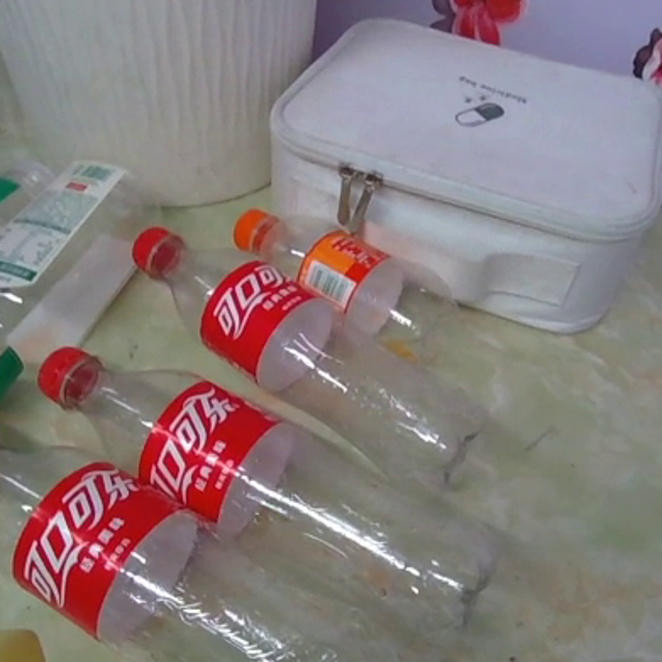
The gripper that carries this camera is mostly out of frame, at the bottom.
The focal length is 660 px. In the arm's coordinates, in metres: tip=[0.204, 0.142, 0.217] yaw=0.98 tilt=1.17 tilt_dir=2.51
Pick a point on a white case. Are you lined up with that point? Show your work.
White case: at (520, 163)
Going straight down, the gripper lands: below the picture
Error right in the picture ≈ 0.111 m
Error up in the picture ≈ 0.351 m
Picture right, in the arm's axes = (cos(yaw), sin(yaw)) = (cos(0.98), sin(0.98)) = (0.557, 0.830)
Picture up, in the arm's axes = (-sin(yaw), cos(yaw)) = (-0.830, 0.557)
Move = error right · picture right + error up · picture up = 0.111 · (0.557, 0.830) + 0.351 · (-0.830, 0.557) = (-0.230, 0.288) m
New position = tip + move = (0.204, 0.142) + (-0.230, 0.288) = (-0.026, 0.430) m
Distance to move = √((-0.230)² + 0.288²) = 0.369 m
Lined up (within 0.02 m)? 0.369 ≥ 0.02, so no
